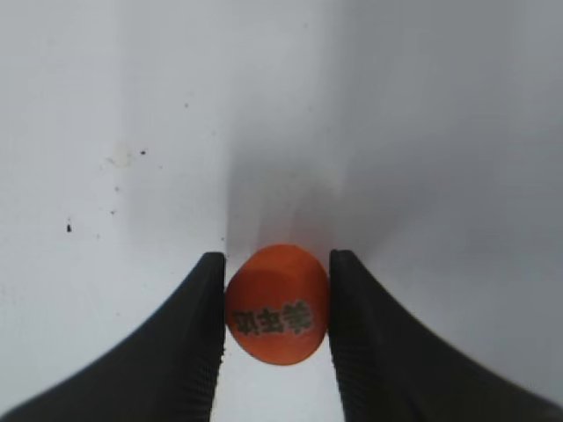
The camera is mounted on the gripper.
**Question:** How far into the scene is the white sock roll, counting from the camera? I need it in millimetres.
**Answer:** I can't spot any white sock roll.

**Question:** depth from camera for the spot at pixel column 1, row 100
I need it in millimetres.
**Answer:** It's roughly 132 millimeters from the lens.

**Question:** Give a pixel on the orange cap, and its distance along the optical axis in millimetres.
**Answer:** column 277, row 303, 113 millimeters

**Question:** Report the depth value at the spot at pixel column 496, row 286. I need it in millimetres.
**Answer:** 121 millimeters or so.

